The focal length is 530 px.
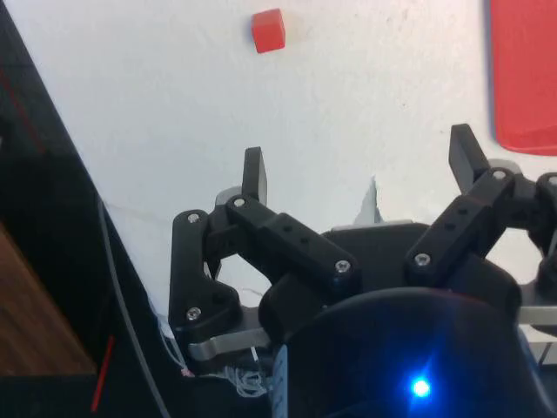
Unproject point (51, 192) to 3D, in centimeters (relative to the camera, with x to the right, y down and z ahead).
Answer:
(-74.6, -8.6, 174.2)

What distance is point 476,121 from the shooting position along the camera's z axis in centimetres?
62.7

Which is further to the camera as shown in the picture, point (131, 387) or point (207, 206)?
point (131, 387)

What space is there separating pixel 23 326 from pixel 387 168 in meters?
0.790

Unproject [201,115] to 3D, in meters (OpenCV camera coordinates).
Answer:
(-0.094, -0.123, 0.635)

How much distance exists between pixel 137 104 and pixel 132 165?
3.86 inches

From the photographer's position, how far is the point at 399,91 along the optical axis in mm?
602

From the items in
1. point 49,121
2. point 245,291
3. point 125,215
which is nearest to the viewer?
point 125,215

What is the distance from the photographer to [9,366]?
1160mm

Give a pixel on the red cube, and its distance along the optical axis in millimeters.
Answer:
(269, 31), 526 millimeters

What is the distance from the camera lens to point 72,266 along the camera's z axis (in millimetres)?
1570

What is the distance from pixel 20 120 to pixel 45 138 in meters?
0.087

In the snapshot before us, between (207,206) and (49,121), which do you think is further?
(49,121)

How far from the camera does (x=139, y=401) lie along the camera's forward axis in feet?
3.825

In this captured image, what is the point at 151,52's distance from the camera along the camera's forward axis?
0.578 meters

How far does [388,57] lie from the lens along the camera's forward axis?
0.573 metres

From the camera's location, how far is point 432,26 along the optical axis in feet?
1.792

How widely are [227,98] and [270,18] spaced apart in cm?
11.8
